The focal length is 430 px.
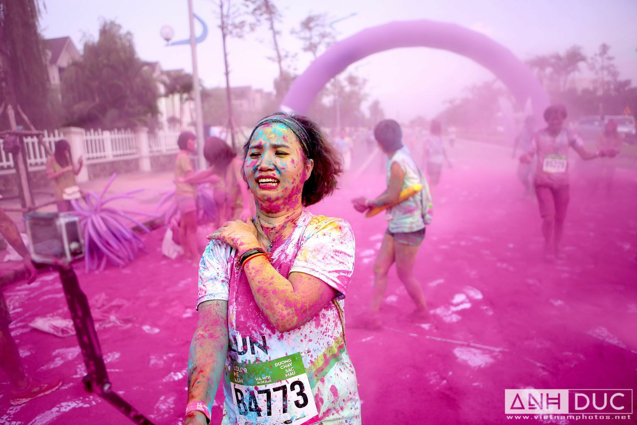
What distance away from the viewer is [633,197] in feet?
33.7

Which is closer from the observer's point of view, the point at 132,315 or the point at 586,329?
the point at 586,329

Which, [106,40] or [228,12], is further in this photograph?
[106,40]

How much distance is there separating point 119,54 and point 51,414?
2349 centimetres

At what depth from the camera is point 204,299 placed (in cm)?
147

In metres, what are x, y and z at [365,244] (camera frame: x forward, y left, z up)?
(7.01, -0.77, -0.53)

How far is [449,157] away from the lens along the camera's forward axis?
90.9 ft

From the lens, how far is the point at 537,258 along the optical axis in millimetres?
5949

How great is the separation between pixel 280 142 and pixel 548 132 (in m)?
5.37

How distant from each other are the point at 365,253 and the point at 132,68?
21.4m

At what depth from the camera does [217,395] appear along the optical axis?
9.88 ft

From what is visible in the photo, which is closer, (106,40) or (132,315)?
(132,315)

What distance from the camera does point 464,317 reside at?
4184 mm

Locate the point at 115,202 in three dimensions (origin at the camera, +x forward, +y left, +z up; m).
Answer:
(10.59, 5.05, 0.24)

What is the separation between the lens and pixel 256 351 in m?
1.40

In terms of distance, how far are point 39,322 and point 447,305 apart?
4081 millimetres

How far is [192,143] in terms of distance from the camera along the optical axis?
633 centimetres

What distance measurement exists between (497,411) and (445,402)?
1.07ft

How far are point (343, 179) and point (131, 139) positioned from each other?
354 inches

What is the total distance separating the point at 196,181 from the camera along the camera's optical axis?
236 inches

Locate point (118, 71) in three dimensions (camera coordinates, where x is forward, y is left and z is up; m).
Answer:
(22.41, 10.48, 7.41)

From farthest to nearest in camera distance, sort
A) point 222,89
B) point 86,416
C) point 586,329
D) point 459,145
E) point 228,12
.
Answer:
point 222,89 > point 459,145 > point 228,12 > point 586,329 > point 86,416

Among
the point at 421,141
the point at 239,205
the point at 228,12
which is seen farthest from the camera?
the point at 421,141
